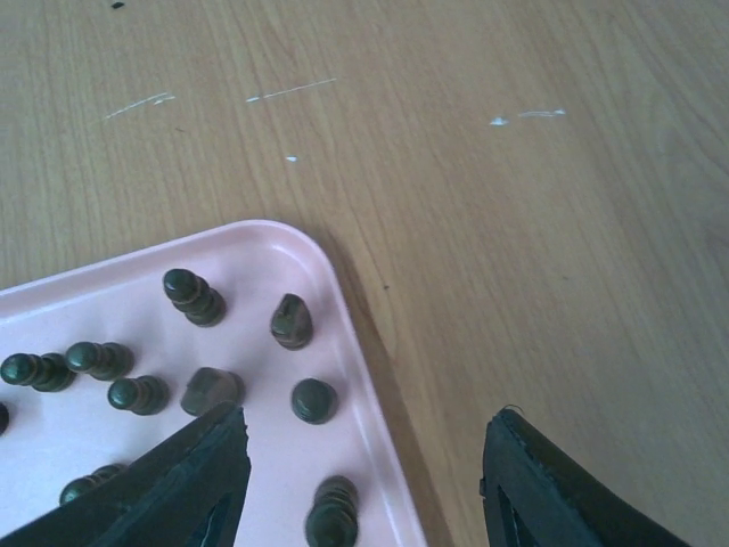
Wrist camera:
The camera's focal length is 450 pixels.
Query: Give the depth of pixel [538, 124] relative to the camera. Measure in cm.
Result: Somewhere near 22.7 cm.
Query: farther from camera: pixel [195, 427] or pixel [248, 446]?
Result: Pixel [248, 446] is more distant.
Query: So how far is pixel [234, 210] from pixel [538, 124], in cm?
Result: Roughly 15.8 cm.
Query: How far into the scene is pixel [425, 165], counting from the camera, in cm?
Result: Estimated at 21.8 cm.
